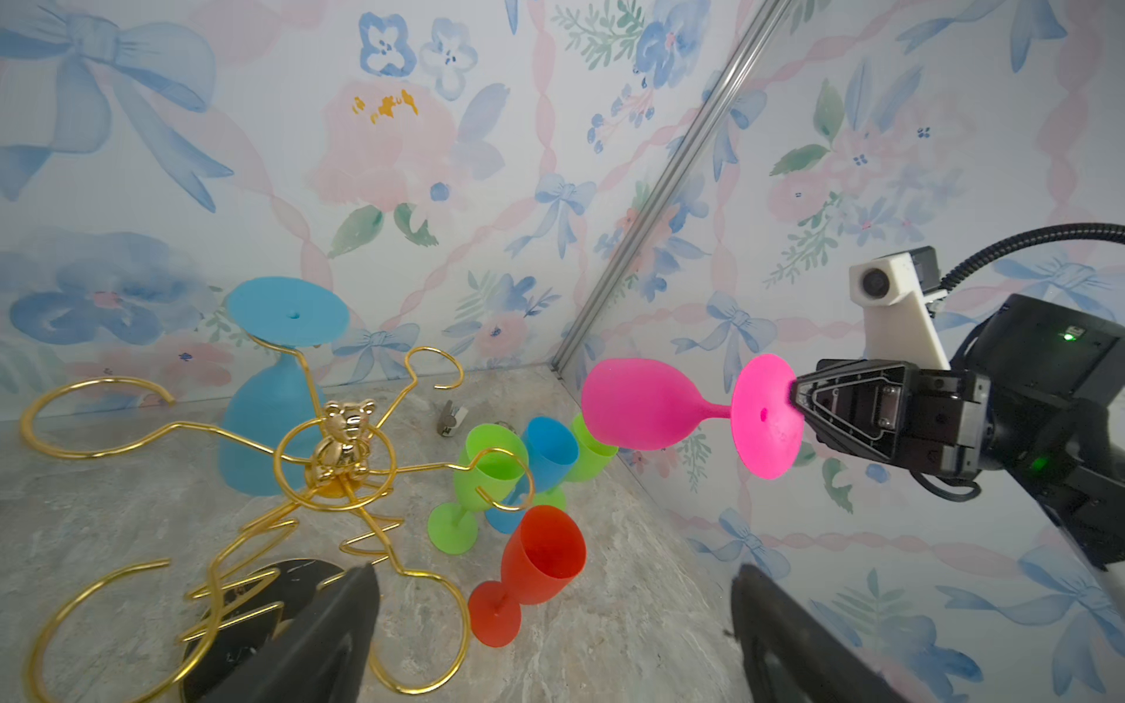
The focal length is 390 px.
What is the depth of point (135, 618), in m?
0.358
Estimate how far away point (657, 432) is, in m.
0.321
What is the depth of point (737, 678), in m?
0.629
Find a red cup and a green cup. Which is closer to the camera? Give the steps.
Red cup: at (545, 552), depth ≈ 48.6 cm
Green cup: at (451, 525), depth ≈ 57.0 cm
Comparison: 48.6 < 57.0
Answer: red cup
